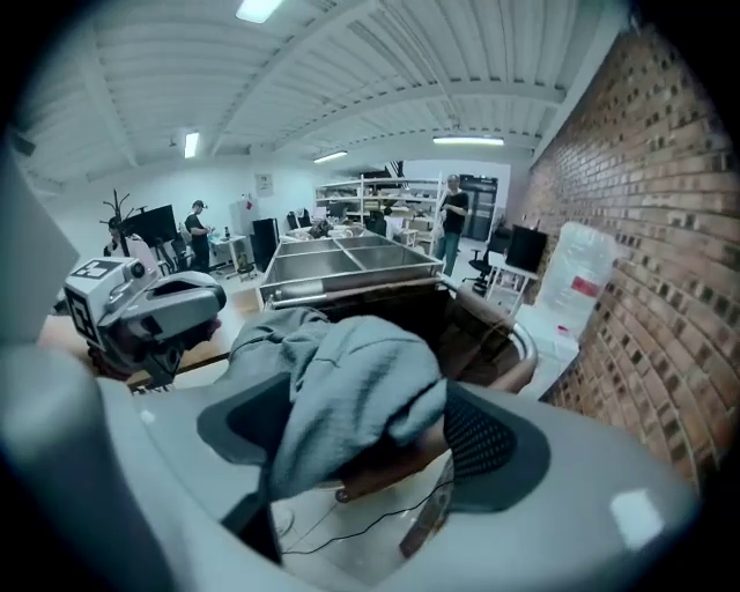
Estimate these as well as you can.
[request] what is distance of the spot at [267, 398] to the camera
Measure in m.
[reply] Around 0.058 m.
